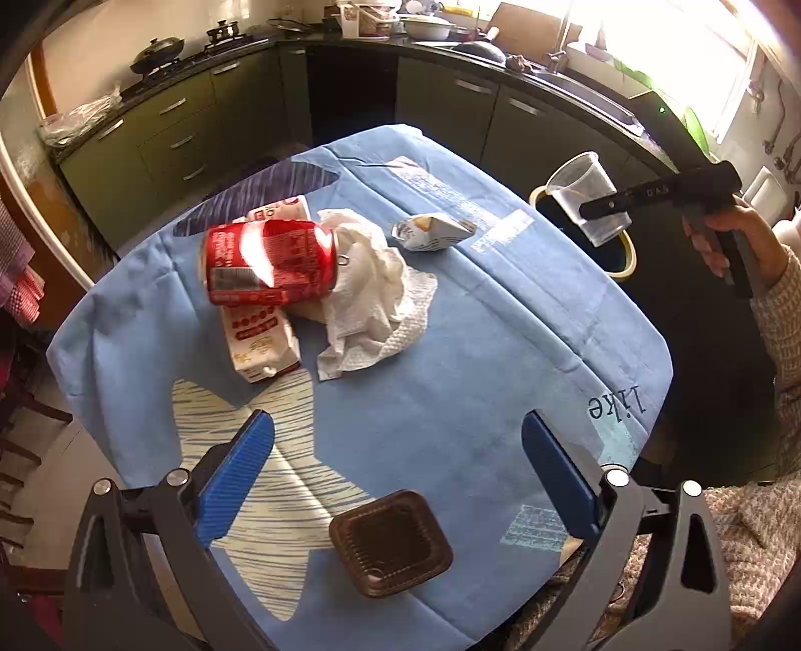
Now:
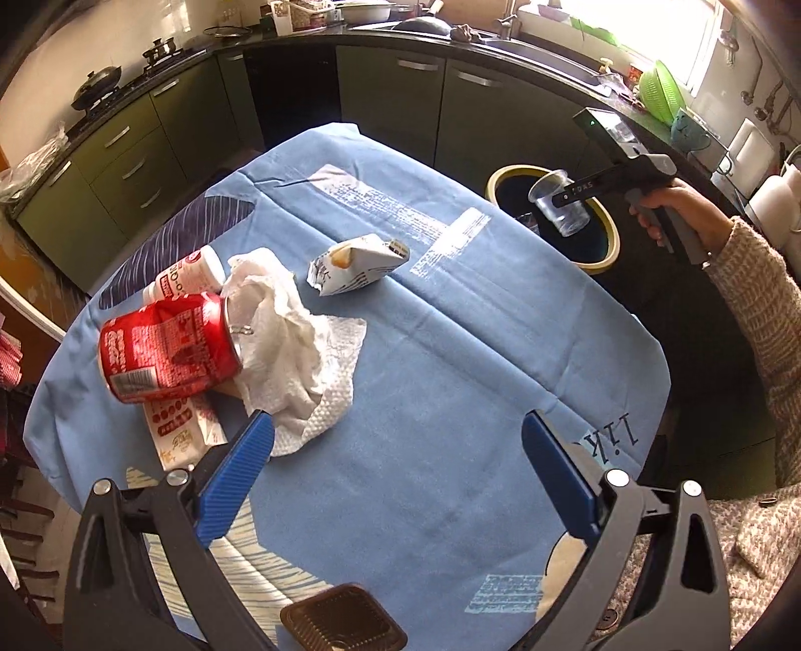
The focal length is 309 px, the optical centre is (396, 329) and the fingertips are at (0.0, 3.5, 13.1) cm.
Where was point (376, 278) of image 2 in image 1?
[445, 246]
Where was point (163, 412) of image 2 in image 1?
[244, 320]
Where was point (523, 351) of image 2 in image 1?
[557, 320]
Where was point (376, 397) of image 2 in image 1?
[441, 334]
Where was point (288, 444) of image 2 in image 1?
[363, 361]
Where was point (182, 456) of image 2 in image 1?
[260, 358]
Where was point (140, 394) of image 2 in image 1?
[236, 292]
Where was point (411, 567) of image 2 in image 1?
[458, 487]
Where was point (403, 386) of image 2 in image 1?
[463, 329]
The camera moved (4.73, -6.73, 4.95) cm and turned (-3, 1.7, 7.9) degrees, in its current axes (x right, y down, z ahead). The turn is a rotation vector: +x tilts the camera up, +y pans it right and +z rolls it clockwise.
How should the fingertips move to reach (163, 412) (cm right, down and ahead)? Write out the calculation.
In image 1: (244, 320)
Lens distortion: too large to triangulate
Depth ~ 18.4 cm
Right of the camera ~ -18.2 cm
Down from the camera ~ 6.5 cm
Offset = (right, down, depth) - fingertips = (-18.2, 6.5, 18.4) - (0.0, 3.5, 13.1) = (-18.2, 3.0, 5.3) cm
Would the fingertips close on that exact spot? no
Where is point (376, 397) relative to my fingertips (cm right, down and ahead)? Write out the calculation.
In image 1: (441, 334)
Lens distortion: small
With the camera's turn undone = (441, 334) rotated by (3, -1.7, -7.9) degrees = (431, 312)
Parallax in y = 312 - 397 = -85 px
Pixels from centre = 312 - 329 = -17 px
Depth = (focal length * move down - pixels from centre * move ahead) / parallax = (309 * (-6.73) - (-17) * 4.95) / (-85) = (-2079.57 - (-84.15)) / (-85) = -1995.42 / (-85) = 23.5 cm
Right of the camera = (x - centre x) * depth / focal length = (376 - 396) * 23.5 / 309 = -1.5 cm
Down from the camera = (y - centre y) * depth / focal length = (397 - 329) * 23.5 / 309 = 5.2 cm
Offset = (right, down, depth) - fingertips = (-1.5, 5.2, 23.5) - (0.0, 3.5, 13.1) = (-1.5, 1.7, 10.4) cm
Would the fingertips close on that exact spot? no
